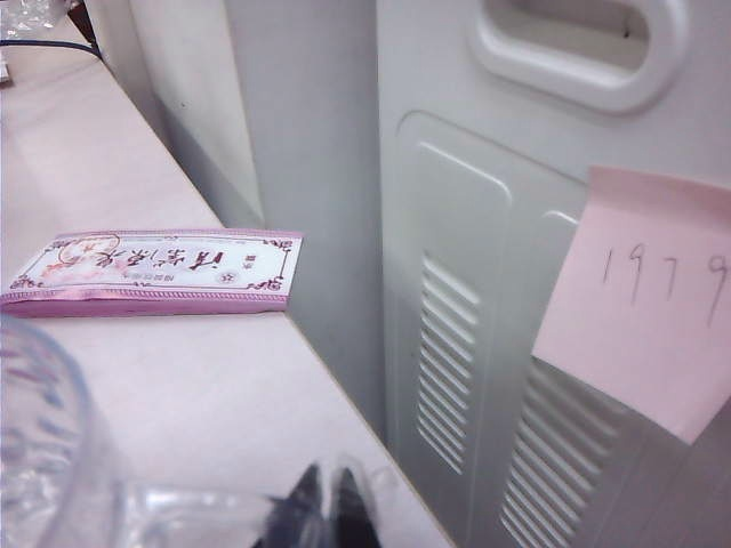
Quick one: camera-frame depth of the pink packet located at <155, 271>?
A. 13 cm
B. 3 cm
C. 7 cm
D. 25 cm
D
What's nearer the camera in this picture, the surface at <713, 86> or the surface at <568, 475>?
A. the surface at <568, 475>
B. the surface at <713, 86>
B
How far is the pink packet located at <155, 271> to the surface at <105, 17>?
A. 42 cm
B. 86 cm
A
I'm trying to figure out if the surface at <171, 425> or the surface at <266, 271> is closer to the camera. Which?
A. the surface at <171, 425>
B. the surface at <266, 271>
A
